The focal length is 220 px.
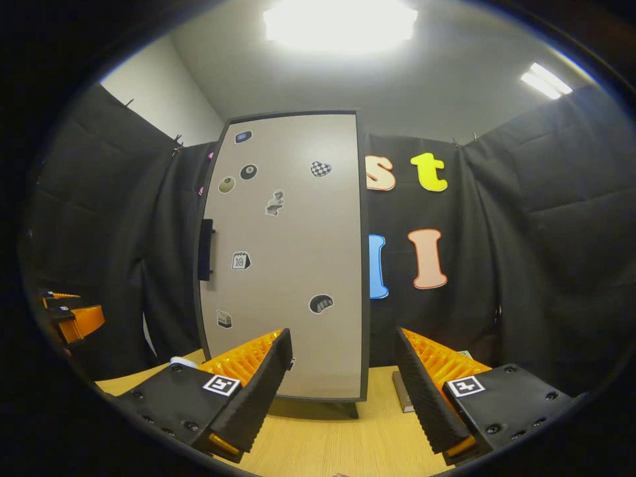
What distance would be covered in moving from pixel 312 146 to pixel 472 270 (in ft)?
2.70

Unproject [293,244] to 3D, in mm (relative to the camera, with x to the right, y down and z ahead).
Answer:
(-50, 14, 421)

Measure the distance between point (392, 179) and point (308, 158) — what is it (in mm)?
655

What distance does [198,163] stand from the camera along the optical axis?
1.04 meters

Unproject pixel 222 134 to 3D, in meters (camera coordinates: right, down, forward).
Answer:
(-0.294, -0.345, 0.508)

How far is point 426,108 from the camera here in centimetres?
163.5

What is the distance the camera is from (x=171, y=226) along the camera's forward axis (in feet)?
3.06

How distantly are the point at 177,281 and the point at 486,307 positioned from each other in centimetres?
143.8

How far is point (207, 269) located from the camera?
1.309ft

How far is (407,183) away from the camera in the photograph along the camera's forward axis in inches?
37.06

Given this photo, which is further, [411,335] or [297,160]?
[297,160]

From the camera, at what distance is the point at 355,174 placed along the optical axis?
1.403 feet

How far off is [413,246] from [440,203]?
0.939 feet

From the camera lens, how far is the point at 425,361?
0.09 meters

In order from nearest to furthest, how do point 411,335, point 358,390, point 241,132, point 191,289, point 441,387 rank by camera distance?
point 441,387
point 411,335
point 358,390
point 241,132
point 191,289

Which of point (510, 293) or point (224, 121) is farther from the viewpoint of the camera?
point (224, 121)

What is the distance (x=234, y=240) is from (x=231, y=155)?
0.851ft

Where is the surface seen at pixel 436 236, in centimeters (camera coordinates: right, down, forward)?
(53.6, -1.4, 84.9)

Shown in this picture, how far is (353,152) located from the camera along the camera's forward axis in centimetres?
43.8

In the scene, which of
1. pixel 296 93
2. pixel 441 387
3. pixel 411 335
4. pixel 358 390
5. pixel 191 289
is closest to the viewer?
pixel 441 387

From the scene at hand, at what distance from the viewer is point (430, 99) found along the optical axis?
1.50 metres

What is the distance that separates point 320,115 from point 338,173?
0.22 metres
